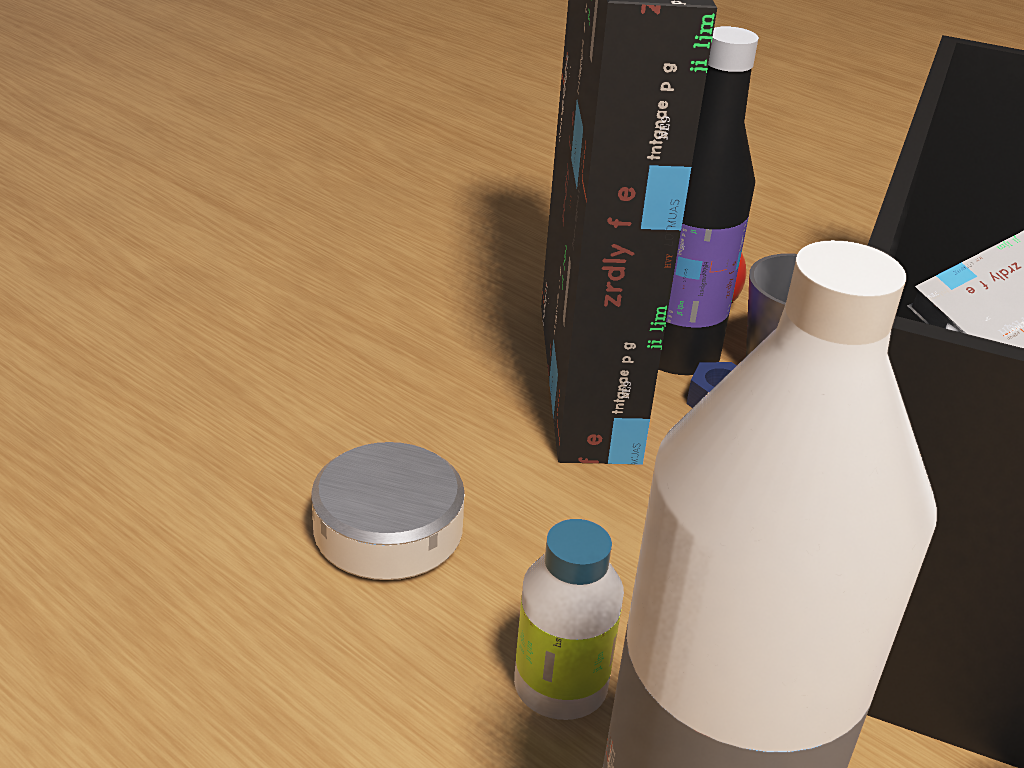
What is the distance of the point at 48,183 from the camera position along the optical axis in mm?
996

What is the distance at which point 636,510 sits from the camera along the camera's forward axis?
0.708m

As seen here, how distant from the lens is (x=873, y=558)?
341 millimetres

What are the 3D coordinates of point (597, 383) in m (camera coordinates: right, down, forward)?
(0.051, 0.000, 0.703)

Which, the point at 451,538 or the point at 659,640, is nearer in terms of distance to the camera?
the point at 659,640

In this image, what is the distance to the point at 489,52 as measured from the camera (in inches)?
51.33

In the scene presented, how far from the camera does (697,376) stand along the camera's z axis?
789 millimetres

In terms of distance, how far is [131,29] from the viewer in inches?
50.96

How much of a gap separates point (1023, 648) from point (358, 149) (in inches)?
29.28

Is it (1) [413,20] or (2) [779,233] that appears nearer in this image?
(2) [779,233]

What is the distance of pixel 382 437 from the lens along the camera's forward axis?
0.749 meters

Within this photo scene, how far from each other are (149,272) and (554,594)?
0.490m

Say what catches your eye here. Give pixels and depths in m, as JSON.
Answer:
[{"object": "bottle", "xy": [713, 210], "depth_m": 0.749}]

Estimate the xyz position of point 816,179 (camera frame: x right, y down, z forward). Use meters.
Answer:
(0.281, -0.189, 1.093)

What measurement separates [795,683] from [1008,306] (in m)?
0.361

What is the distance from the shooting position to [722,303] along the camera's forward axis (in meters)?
0.798

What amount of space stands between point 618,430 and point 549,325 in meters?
0.121

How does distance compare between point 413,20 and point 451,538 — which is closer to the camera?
point 451,538
